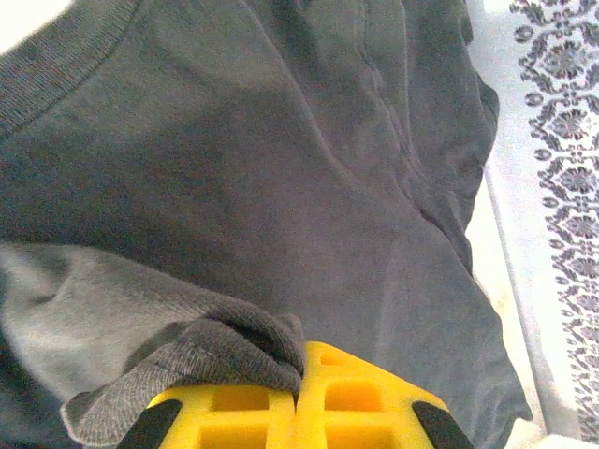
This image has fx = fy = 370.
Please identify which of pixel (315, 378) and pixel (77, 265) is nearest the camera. Pixel (315, 378).
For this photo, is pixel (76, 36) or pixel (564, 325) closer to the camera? Should be pixel (76, 36).
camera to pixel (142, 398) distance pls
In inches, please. It's roughly 2.9 inches from the lens.
